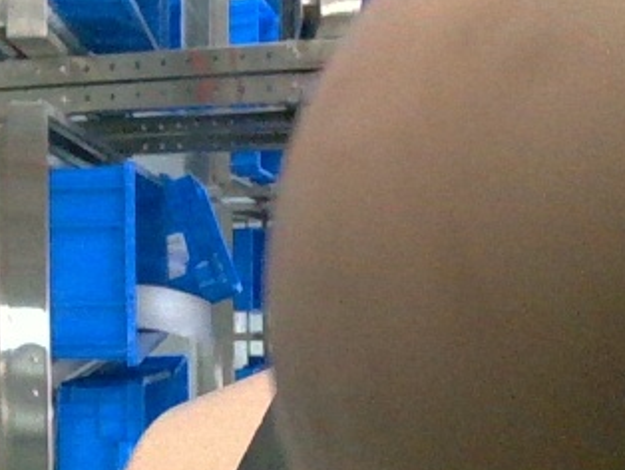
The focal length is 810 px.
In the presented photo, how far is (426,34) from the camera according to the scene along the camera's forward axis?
0.175 feet

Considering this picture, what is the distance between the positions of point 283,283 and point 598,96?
0.026m

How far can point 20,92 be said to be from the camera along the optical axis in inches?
56.52

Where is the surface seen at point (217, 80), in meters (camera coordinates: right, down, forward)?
(-0.168, -0.273, 1.408)

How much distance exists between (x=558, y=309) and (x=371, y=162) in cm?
1.5

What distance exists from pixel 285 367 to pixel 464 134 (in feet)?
0.073

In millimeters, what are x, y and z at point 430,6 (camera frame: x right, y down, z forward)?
(8, -15, 54)

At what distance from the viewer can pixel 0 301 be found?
129.0 centimetres

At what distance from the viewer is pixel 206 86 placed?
141.1 cm

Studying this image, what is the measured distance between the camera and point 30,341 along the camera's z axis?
51.47 inches

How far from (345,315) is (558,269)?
0.049 ft

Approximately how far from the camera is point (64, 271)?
133.3cm

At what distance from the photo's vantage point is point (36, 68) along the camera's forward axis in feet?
4.695

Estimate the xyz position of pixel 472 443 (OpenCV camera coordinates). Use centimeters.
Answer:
(1.0, 1.3, 4.9)

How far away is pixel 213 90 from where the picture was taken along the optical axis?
1409mm

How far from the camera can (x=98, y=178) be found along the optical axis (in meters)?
1.331

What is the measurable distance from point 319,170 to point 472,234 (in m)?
0.013

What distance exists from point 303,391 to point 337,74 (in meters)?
0.024
